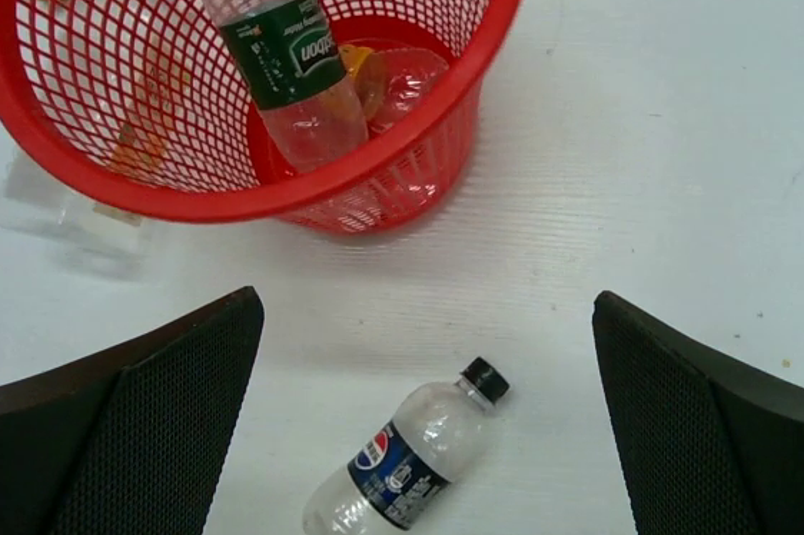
For the fingers to line up with the bin located at x=349, y=166, the hand should shift 32 millimetres to the left.
Depth-wise, along the approach, the bin located at x=349, y=166 lies in front of the fingers by 74 millimetres.
The arm's lateral step to align the jaws with the yellow-capped bottle located at x=399, y=79 is 34 millimetres to the left.
